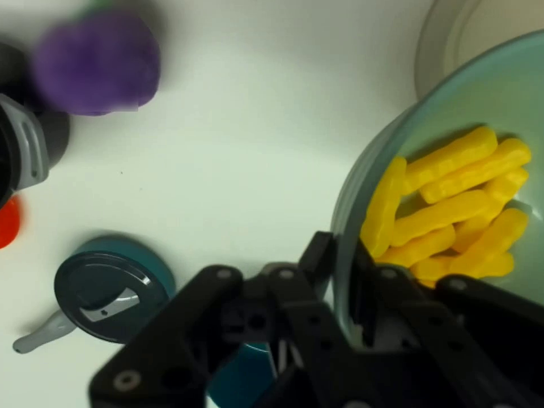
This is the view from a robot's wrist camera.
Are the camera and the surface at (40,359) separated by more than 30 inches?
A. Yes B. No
B.
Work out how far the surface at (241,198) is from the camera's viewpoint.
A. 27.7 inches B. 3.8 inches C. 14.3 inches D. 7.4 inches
C.
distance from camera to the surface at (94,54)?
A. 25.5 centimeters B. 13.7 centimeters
A.
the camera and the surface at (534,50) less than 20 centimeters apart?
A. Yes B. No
A.
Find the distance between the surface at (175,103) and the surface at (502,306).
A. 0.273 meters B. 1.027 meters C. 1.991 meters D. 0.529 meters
A.
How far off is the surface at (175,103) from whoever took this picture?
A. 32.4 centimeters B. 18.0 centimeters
A.
